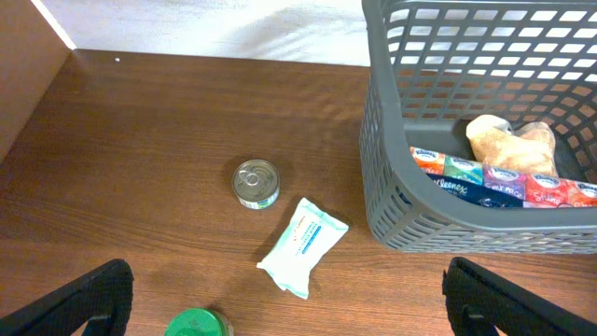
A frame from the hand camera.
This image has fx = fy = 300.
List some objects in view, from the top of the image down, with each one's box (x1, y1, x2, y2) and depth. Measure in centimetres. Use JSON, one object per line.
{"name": "gray plastic basket", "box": [360, 0, 597, 253], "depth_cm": 43.7}
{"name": "beige plush toy", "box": [466, 115, 558, 177], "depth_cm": 48.8}
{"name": "small tin can", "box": [232, 160, 280, 209], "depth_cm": 48.2}
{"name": "white plastic packet", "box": [257, 198, 349, 299], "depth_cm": 45.0}

